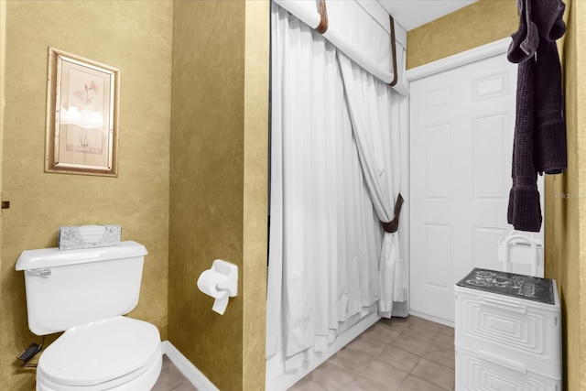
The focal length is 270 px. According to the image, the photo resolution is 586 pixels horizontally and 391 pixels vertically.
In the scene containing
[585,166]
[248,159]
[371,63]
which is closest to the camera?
[585,166]

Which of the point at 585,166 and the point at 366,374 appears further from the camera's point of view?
the point at 366,374

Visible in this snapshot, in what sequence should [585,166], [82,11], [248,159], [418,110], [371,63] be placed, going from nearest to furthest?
[585,166], [248,159], [82,11], [371,63], [418,110]

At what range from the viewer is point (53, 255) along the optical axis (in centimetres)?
129

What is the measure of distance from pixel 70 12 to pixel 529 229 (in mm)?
2480

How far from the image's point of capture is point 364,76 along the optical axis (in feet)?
7.18

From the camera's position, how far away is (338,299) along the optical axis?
1899mm

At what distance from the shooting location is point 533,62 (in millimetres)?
1028

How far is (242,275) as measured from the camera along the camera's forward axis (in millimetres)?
1299

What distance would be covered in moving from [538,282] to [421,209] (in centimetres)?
127

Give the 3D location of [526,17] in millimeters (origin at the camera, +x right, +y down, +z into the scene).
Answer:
(754, -575, 885)

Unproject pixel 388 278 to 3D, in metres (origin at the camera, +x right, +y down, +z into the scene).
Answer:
(0.82, 0.71, 2.33)

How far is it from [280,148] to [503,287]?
1299 millimetres

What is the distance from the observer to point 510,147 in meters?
2.09

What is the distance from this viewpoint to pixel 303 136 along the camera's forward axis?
1.67 m

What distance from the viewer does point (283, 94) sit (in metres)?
1.60

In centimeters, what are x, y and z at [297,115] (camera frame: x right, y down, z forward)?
(2, -48, 164)

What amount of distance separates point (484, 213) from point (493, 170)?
35cm

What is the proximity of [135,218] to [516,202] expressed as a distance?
200cm

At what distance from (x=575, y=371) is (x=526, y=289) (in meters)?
0.52

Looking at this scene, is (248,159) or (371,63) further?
(371,63)

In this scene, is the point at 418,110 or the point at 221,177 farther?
the point at 418,110

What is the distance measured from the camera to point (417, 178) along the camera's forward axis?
8.55 ft
